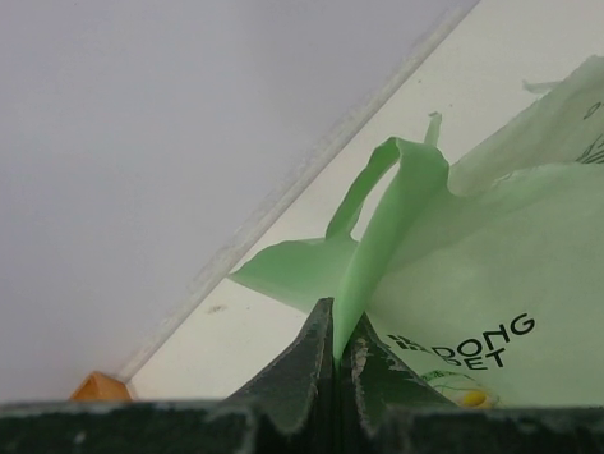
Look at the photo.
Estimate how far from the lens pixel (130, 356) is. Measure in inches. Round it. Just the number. 26
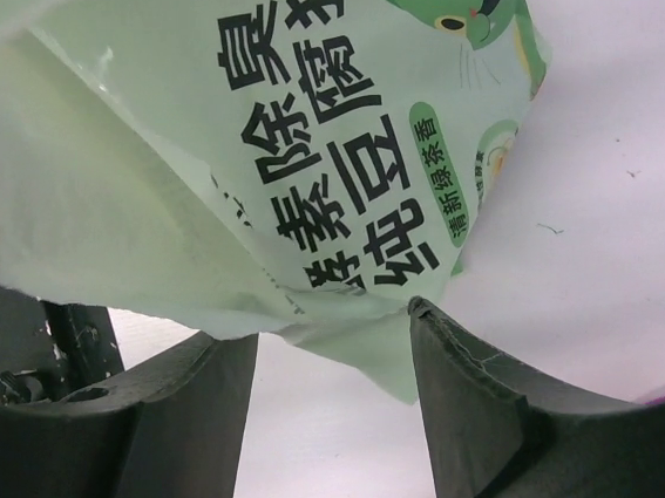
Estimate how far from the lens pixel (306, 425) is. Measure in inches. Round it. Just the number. 13
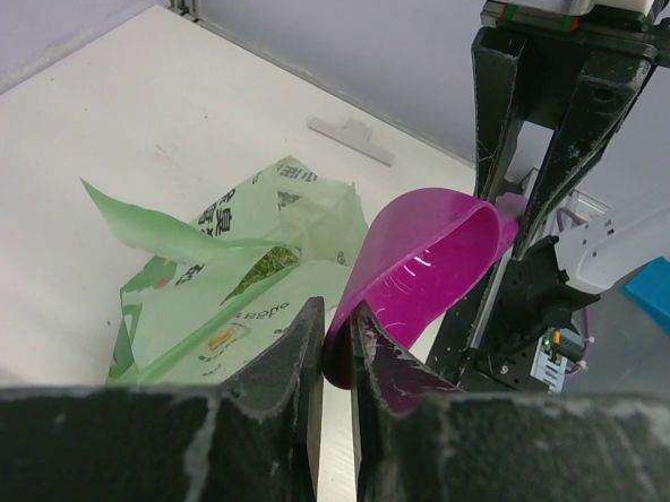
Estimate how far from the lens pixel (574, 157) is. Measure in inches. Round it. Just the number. 8
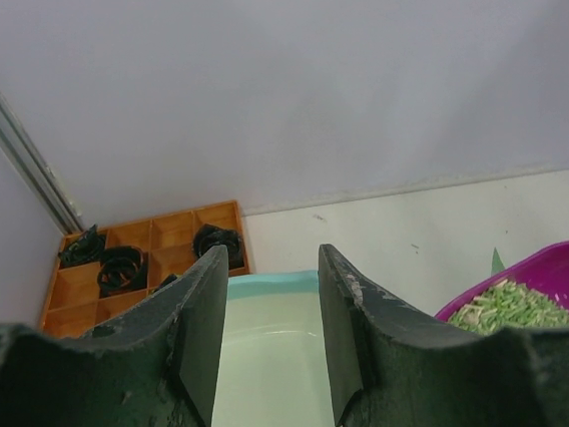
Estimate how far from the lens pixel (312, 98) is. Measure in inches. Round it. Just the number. 25
